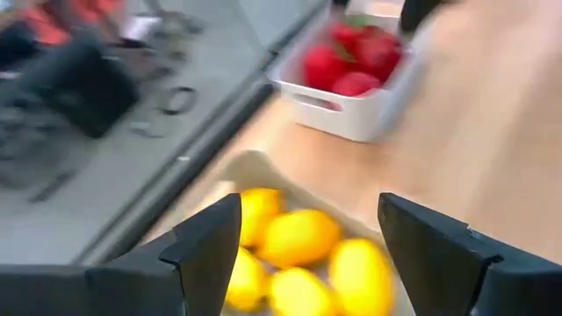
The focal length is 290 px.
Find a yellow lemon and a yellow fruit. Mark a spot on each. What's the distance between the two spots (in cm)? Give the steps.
Yellow lemon: at (301, 298), depth ≈ 23.0 cm
Yellow fruit: at (362, 276), depth ≈ 21.9 cm
Gap across the image ≈ 5.1 cm
Depth gap = 23.0 - 21.9 = 1.1 cm
Distance = sqrt(gap across the image^2 + depth gap^2) = sqrt(5.1^2 + 1.1^2) = 5.2 cm
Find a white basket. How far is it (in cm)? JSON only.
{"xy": [363, 118], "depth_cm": 31.2}
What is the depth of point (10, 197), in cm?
214.7
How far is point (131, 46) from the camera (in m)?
2.841
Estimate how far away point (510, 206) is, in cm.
26.0
